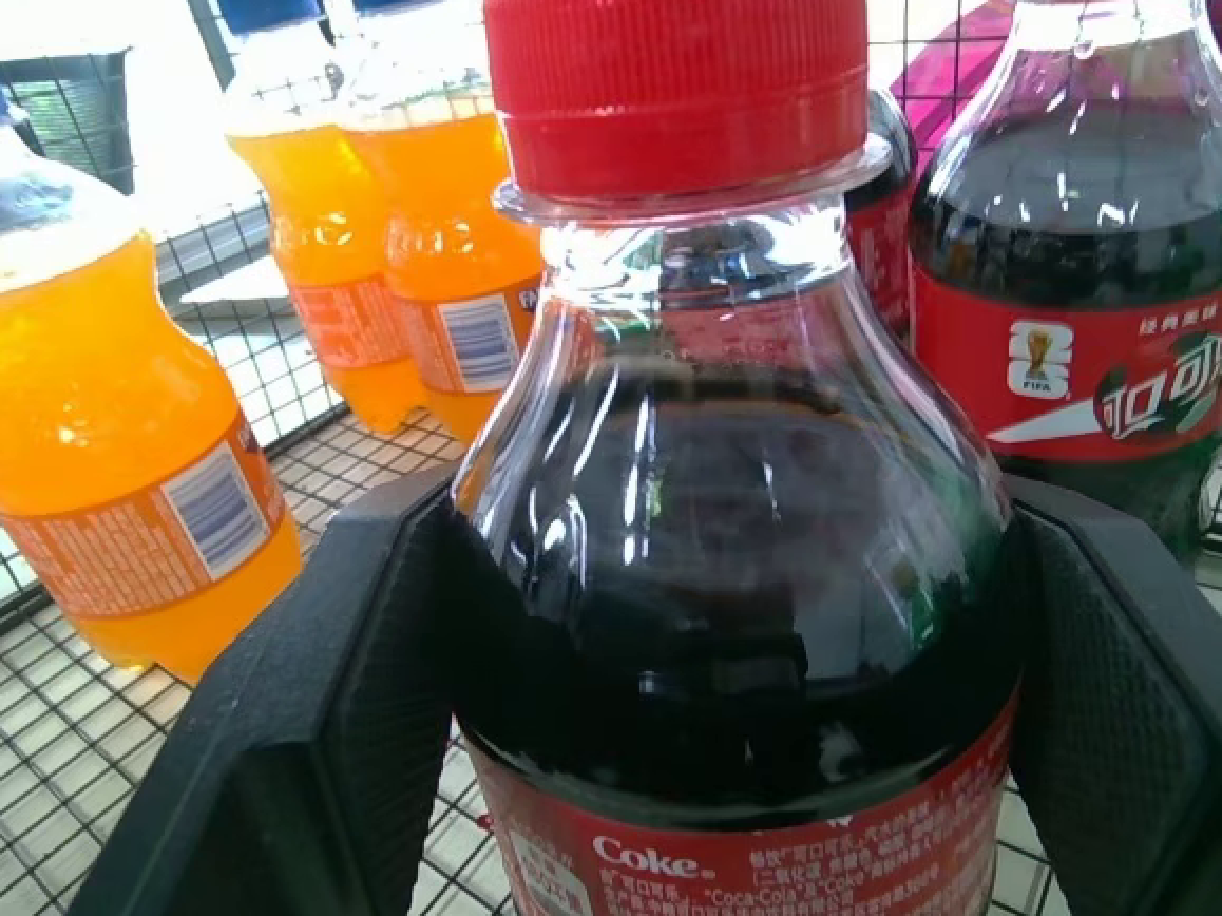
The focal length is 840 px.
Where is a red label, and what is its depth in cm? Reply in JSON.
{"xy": [893, 879], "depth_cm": 7.1}
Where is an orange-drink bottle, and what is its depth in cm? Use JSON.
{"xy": [330, 216], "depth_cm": 29.4}
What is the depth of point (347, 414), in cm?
37.4
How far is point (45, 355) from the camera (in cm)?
19.2
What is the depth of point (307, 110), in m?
0.28
